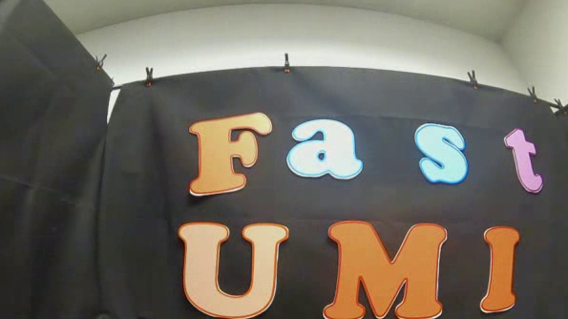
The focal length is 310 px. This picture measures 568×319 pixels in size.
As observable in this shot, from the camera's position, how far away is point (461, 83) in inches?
47.72

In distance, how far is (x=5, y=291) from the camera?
393 millimetres

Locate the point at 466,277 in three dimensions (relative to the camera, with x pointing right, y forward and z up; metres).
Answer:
(0.593, 0.770, -0.361)

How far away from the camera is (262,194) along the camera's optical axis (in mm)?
977

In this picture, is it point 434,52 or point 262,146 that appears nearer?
point 262,146

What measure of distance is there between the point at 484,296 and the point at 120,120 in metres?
1.570

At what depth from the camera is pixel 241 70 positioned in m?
1.323

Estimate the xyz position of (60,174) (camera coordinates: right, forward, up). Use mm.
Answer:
(-687, 772, -12)

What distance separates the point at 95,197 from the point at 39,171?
0.323 metres

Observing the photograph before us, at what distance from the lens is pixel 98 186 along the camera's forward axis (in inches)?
39.32

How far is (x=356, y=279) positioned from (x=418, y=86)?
3.062 ft

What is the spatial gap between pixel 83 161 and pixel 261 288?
80.3cm

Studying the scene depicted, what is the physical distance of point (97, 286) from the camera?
2.560 feet

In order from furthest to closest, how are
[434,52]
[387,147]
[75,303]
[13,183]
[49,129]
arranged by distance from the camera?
[434,52], [387,147], [49,129], [75,303], [13,183]

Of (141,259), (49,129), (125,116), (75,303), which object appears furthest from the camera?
(125,116)

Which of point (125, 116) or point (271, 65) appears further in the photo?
point (271, 65)

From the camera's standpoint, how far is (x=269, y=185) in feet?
3.253

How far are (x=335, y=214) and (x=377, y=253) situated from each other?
186 millimetres

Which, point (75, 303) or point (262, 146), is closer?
point (75, 303)

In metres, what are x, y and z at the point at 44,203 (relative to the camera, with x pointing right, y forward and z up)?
(-0.659, 0.652, -0.101)

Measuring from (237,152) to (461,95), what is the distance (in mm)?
1014

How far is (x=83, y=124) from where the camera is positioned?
3.257 ft

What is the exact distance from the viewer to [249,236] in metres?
0.899
